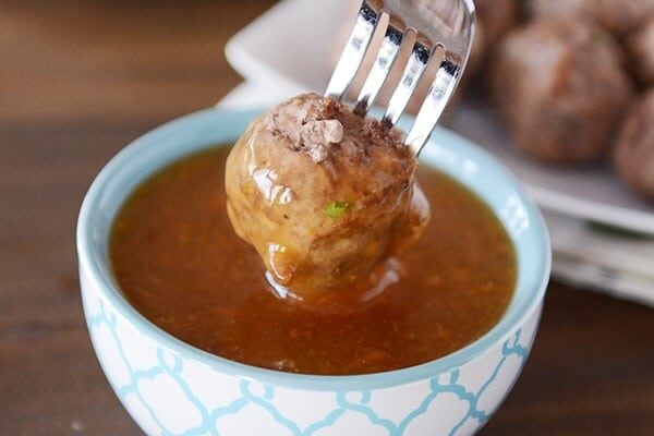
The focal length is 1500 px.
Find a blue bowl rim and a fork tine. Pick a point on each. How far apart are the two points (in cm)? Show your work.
Blue bowl rim: pixel (279, 376), depth ≈ 27.5 cm
Fork tine: pixel (434, 103), depth ≈ 30.0 cm
Difference across the image ≈ 6.0 cm
Depth difference = 30.0 - 27.5 = 2.5 cm
Distance = sqrt(difference across the image^2 + depth difference^2) = sqrt(6.0^2 + 2.5^2) = 6.5 cm
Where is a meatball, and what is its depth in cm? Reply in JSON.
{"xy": [322, 194], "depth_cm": 28.2}
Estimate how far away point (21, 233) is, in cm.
38.7
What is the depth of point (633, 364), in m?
0.361
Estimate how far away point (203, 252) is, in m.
0.322
